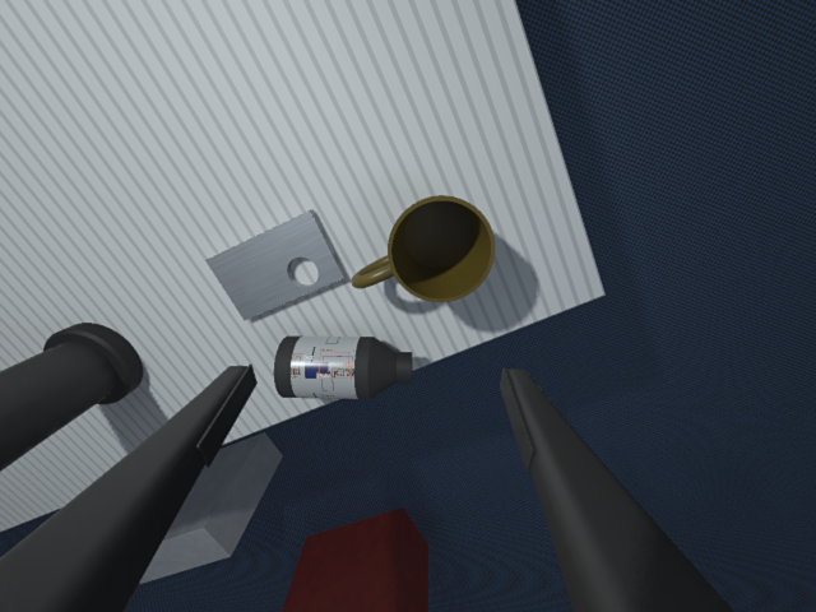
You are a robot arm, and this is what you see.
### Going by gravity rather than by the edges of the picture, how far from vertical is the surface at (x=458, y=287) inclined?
3°

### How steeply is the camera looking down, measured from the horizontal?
69°

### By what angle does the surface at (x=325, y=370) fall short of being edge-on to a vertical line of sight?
64°

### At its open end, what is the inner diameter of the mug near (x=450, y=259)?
6.7 cm

